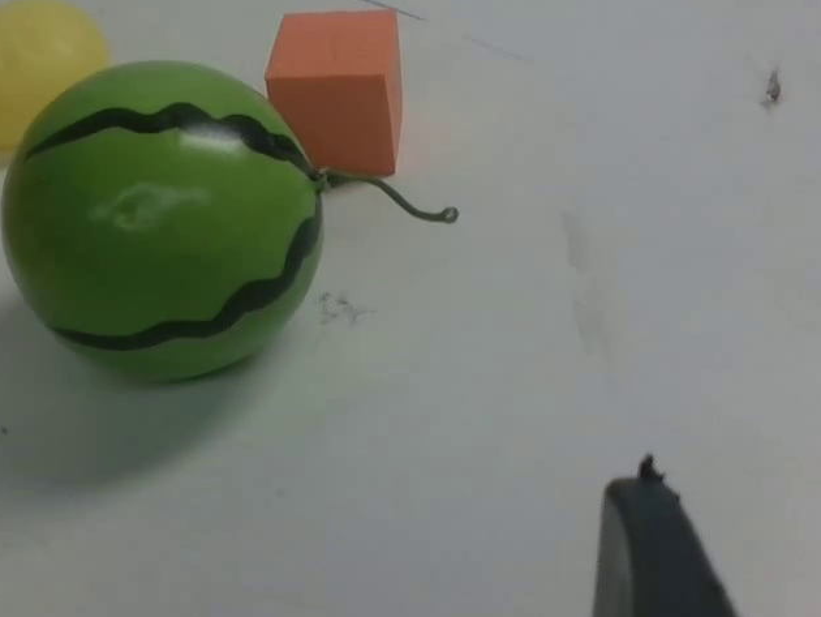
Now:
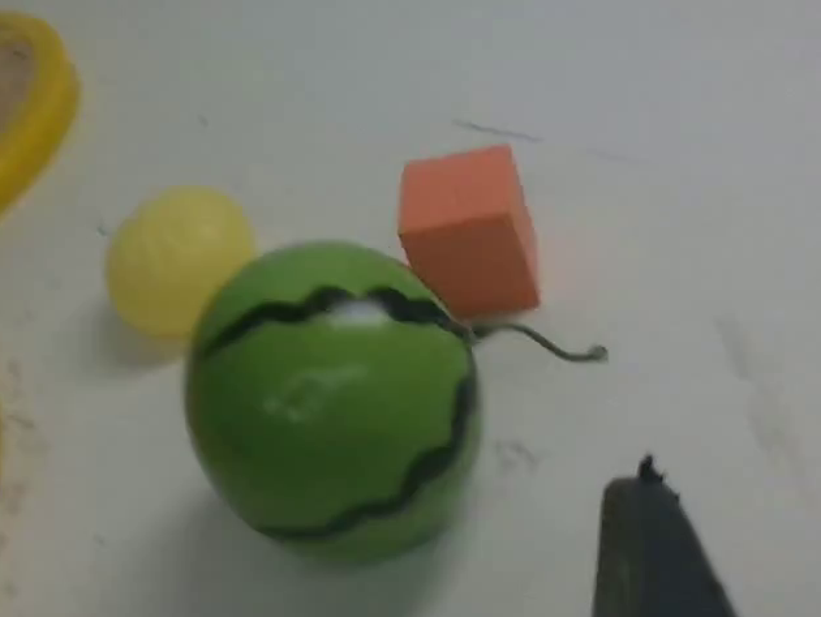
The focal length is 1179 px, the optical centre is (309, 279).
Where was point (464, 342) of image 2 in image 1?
[316, 186]
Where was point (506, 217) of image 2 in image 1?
[380, 79]
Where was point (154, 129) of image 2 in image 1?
out of view
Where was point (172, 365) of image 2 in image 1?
out of view
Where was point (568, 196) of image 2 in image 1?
[438, 78]
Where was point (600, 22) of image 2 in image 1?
out of view
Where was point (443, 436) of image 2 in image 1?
[275, 271]
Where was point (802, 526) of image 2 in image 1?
[610, 413]
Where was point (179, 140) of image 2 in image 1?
out of view
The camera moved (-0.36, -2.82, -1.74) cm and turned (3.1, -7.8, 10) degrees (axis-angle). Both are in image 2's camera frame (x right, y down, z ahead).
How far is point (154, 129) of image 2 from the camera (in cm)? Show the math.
Match in image 1: out of view, so can't triangulate
Depth by eye ≈ 53.1 cm
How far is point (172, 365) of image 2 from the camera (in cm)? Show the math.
Match in image 1: out of view, so can't triangulate
Depth by eye ≈ 40.5 cm
